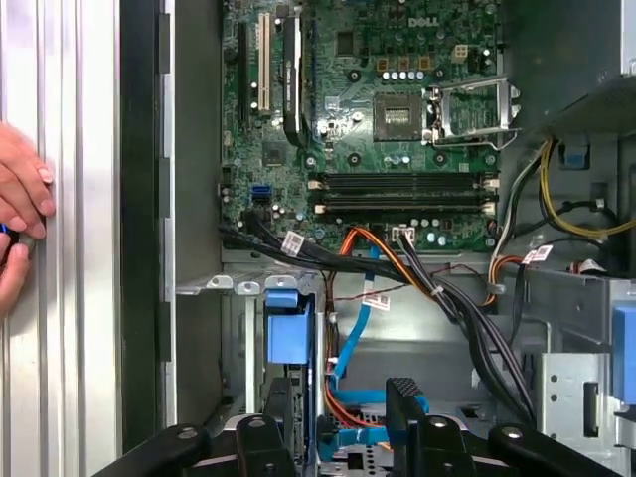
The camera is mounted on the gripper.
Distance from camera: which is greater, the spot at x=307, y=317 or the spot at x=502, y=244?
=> the spot at x=502, y=244
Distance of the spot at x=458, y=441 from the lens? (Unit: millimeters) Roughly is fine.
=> 104 millimetres
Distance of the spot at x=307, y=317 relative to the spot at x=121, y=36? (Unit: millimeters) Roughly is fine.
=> 177 millimetres
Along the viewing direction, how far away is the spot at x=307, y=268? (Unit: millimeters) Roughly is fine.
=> 300 millimetres
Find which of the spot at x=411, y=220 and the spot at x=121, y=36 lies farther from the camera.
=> the spot at x=411, y=220
